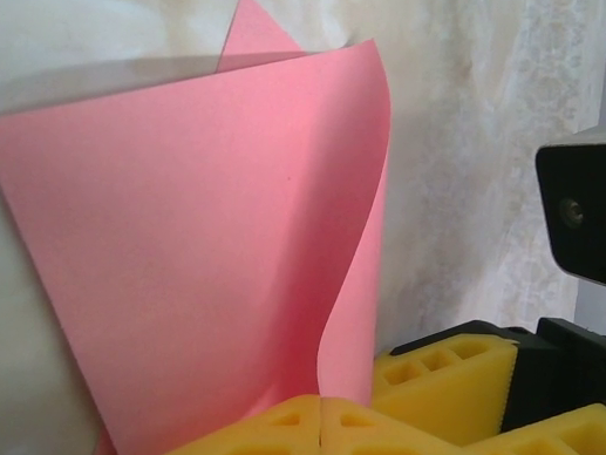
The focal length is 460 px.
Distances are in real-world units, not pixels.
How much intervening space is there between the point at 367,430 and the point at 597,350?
0.083 metres

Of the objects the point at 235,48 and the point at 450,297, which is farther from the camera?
the point at 450,297

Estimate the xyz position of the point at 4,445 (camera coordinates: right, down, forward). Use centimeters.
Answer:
(-4.3, 3.1, 6.5)

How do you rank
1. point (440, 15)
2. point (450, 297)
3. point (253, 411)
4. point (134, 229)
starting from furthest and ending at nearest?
point (450, 297) → point (440, 15) → point (253, 411) → point (134, 229)

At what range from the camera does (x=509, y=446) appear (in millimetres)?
86

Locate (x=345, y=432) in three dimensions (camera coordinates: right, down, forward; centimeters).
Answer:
(0.7, 3.3, 7.2)

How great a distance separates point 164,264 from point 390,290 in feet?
0.301

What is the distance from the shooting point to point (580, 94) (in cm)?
37.4

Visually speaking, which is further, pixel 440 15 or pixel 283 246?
pixel 440 15

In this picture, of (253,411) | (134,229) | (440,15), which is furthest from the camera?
(440,15)

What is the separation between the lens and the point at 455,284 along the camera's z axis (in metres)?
0.201

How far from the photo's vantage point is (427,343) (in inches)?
5.52

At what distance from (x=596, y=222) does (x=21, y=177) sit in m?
0.128

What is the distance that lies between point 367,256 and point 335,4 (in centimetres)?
6.2

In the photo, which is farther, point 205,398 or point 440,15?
point 440,15

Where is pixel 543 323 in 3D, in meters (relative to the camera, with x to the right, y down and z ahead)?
(0.073, 0.029, 0.136)

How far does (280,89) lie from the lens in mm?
100

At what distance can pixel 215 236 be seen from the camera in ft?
0.291

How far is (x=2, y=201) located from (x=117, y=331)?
26 millimetres

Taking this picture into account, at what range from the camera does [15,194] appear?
0.063 meters

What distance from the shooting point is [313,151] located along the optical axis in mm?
108

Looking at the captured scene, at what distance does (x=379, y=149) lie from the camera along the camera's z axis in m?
0.124
